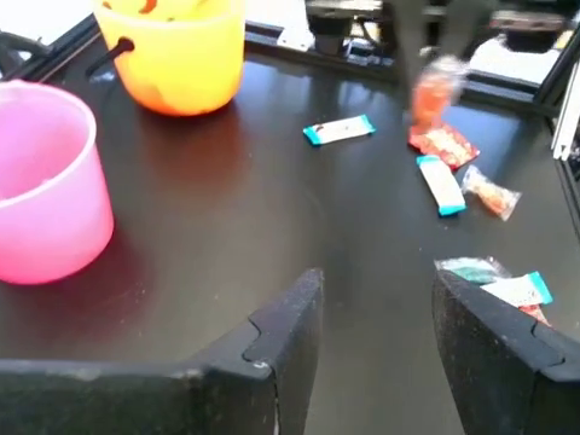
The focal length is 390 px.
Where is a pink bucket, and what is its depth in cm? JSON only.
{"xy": [25, 215], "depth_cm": 27.0}
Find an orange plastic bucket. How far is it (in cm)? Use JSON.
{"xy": [178, 65], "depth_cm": 42.9}
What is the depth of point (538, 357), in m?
0.060
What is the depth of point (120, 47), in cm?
40.4
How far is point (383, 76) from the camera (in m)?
0.624
